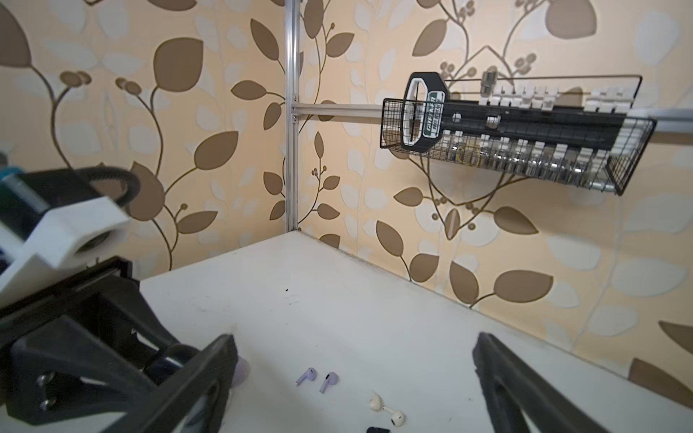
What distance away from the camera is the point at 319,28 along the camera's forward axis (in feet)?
2.477

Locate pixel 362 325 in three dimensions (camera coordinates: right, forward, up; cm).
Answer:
(1.4, 50.1, -22.3)

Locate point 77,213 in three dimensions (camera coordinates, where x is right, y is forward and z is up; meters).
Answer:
(-0.154, 0.134, -0.002)

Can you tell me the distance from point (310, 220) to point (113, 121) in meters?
0.578

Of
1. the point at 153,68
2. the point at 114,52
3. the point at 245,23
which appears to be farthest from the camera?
the point at 245,23

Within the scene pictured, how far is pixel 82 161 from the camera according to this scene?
50.7 cm

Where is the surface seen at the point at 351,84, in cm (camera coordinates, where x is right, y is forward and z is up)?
(-1.3, 71.9, 34.8)

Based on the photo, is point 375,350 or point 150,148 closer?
point 375,350

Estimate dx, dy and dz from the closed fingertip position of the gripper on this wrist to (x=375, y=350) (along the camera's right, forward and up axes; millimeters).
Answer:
(38, 351, -192)

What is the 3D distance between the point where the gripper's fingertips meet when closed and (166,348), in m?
0.161

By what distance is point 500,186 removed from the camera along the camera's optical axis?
528 mm

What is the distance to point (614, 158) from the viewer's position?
0.992 ft

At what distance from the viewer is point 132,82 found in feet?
1.773

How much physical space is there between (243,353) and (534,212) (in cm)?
60.9

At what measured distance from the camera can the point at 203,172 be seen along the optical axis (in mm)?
696

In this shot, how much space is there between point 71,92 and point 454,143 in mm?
739

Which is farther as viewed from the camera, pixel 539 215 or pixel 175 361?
pixel 539 215

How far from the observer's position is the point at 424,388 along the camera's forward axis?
1.266ft

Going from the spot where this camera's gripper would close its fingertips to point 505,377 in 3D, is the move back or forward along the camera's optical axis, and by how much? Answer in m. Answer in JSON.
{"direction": "back", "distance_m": 0.018}

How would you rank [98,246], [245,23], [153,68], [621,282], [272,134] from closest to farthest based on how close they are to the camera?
1. [98,246]
2. [621,282]
3. [153,68]
4. [245,23]
5. [272,134]

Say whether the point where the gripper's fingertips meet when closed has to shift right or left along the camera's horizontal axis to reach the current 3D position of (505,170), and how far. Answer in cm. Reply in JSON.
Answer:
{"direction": "right", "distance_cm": 23.6}

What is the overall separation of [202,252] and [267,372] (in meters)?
0.501

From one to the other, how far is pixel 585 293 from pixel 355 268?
504 mm

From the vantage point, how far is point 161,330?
7.16 inches

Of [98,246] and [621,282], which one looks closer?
[98,246]

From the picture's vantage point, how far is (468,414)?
0.354 meters

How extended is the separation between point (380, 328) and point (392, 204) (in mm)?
318
